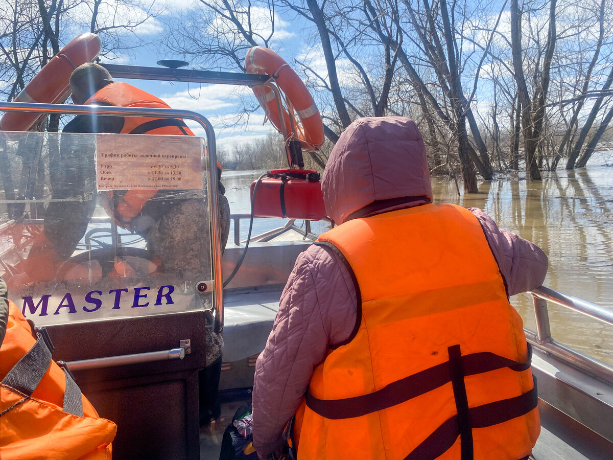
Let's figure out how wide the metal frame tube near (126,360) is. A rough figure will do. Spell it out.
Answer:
three centimetres
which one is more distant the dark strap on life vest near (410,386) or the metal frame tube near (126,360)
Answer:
the metal frame tube
